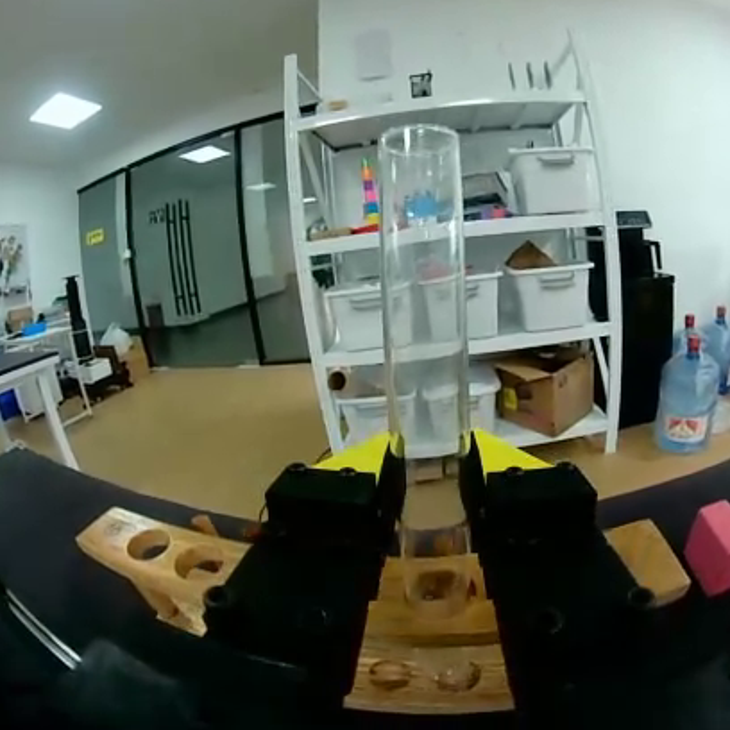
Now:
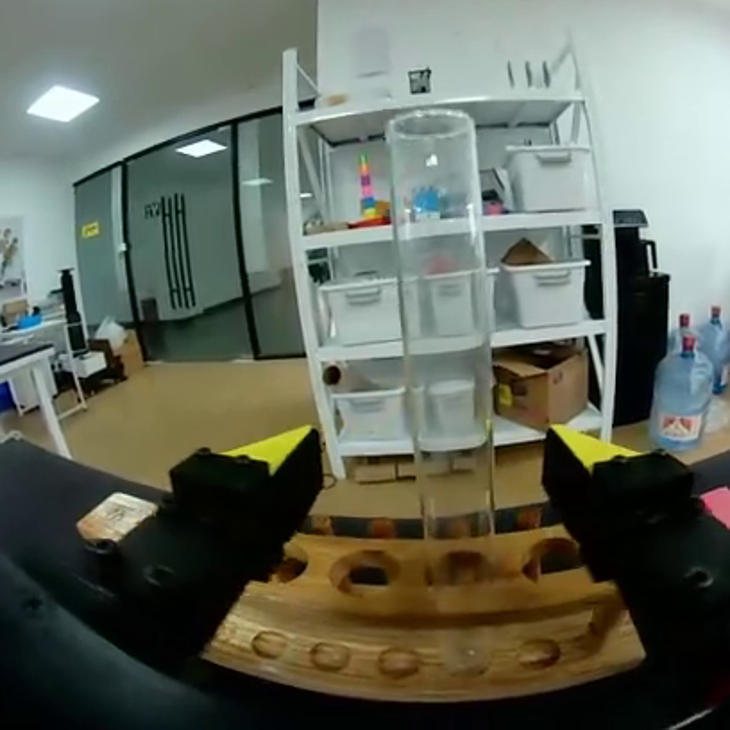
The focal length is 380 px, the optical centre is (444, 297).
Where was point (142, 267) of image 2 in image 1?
[147, 273]
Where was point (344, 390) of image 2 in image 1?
[349, 396]
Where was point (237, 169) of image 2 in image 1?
[240, 174]
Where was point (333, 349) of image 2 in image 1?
[338, 355]
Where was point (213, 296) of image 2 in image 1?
[219, 301]
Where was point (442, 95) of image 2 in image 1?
[444, 99]
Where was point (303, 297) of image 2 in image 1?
[307, 303]
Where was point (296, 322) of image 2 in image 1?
[301, 328]
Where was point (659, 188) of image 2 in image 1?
[661, 189]
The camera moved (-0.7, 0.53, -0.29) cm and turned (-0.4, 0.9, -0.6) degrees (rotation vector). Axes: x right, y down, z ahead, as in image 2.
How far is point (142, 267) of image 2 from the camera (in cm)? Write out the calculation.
Same point in image 1: (147, 273)
Lens distortion: too large to triangulate
Estimated depth ≈ 302.8 cm
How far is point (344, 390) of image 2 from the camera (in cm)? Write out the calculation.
Same point in image 1: (349, 396)
Lens distortion: small
With the camera's turn undone = (349, 396) rotated by (0.4, -0.9, 0.6) degrees = (342, 393)
Disparity in y = 393 - 390 = 3 px, too small to triangulate
Estimated depth ≈ 140.1 cm
